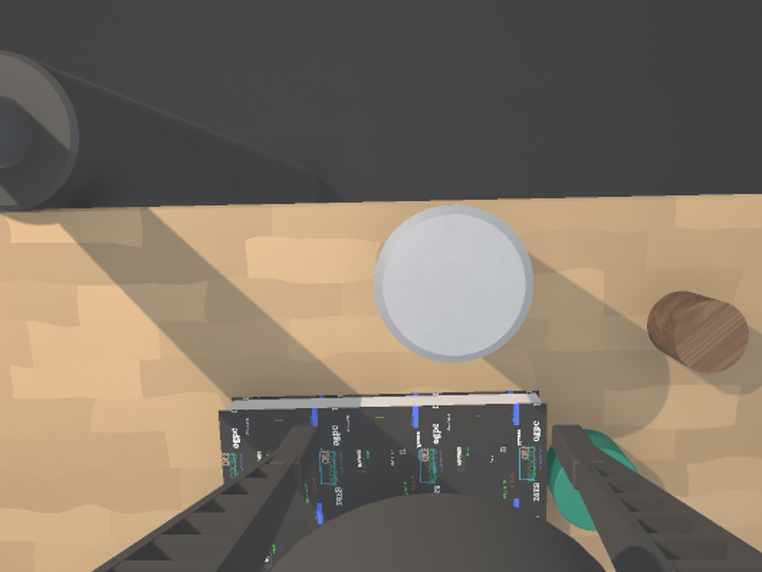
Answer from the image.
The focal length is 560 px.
The lateral offset of the cylinder located at (x=698, y=331) from the gripper fingertips is 15 cm right.
Centering the claw on the can located at (x=453, y=283) means moving it 1 cm right and 4 cm up.
The book located at (x=394, y=450) is located 18 cm from the end effector's fingertips.
The lateral move that lines the hand up with the surface at (x=214, y=342) is 14 cm left.
